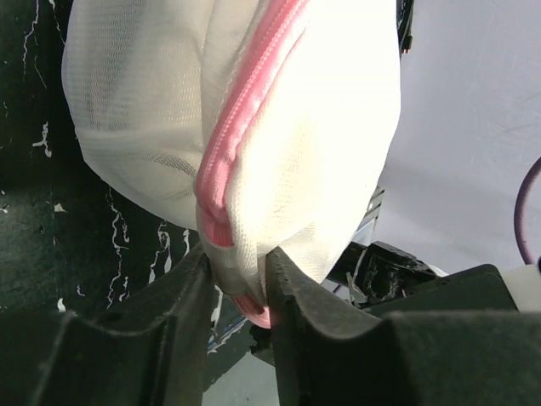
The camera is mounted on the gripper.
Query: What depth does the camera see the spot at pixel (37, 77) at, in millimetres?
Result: ~153 millimetres
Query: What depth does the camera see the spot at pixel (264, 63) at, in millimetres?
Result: ~99 millimetres
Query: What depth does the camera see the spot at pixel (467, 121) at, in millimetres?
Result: ~646 millimetres
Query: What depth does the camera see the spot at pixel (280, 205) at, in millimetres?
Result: ~128 millimetres
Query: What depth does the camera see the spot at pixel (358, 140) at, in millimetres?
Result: ~152 millimetres
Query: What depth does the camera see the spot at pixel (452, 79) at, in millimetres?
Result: ~643 millimetres
